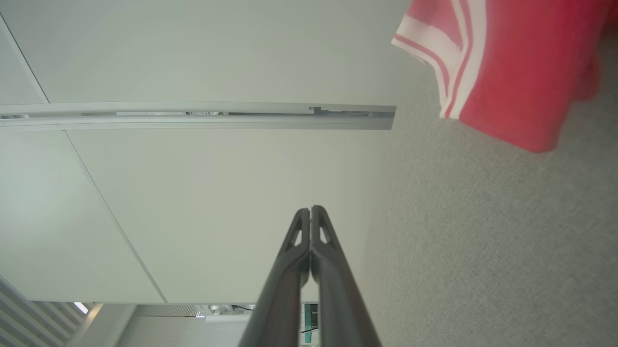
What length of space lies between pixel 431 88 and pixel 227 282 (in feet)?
3.741

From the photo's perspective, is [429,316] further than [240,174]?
No

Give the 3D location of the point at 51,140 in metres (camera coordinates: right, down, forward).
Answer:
(-0.834, -0.172, 0.738)

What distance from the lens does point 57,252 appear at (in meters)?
1.031

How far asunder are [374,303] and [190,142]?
0.681 m

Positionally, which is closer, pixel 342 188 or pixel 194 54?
pixel 194 54

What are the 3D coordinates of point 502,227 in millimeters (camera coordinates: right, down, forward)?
(134, 23, 162)

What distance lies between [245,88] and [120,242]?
86.4cm

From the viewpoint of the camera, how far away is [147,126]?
71.2 cm

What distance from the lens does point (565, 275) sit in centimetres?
12.2

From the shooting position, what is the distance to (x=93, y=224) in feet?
3.067

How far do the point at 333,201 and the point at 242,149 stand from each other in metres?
0.357

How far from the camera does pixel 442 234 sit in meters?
0.227

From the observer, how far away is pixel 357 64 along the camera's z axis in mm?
611

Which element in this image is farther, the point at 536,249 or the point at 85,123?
the point at 85,123

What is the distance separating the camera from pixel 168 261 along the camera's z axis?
104.8cm

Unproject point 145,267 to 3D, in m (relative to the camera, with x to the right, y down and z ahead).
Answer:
(-0.746, 0.339, 1.072)

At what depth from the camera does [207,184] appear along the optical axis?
823 mm

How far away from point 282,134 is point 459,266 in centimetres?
61.0

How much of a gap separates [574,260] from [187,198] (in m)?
0.939

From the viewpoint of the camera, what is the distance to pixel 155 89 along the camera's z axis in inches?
25.65

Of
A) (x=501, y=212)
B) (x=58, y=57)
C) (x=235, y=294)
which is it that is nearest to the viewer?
(x=501, y=212)

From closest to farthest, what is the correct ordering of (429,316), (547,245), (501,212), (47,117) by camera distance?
(547,245) → (501,212) → (429,316) → (47,117)
